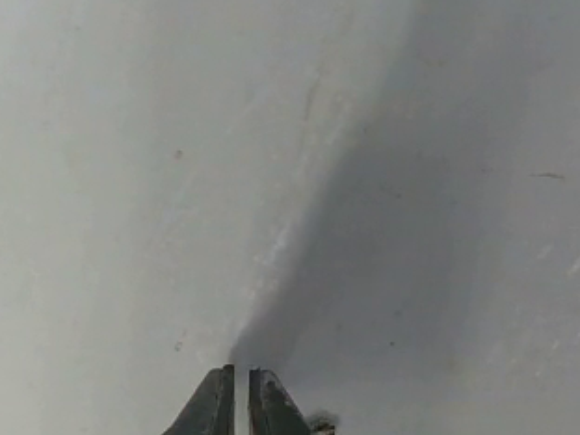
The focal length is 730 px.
**How distant is the surface at 571,151 from the surface at 530,294? Answer in centimetres. Answer in JSON.**
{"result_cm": 2.7}

**Find the real distance, not the image one, between the surface at 569,244 and the surface at 402,36. Answer in centimetres. Answer in JSON.**
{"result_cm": 4.9}

**How far is the surface at 361,155 from me, looking through this camera? Answer in centimetres. Answer in JSON.**
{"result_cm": 14.2}

**Guess how far the surface at 571,151 is from the lens. Answer in centimetres. Answer in JSON.**
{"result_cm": 13.5}

**Depth reading at the surface at 530,294? Answer in centimetres. Answer in JSON.**
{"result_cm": 14.0}

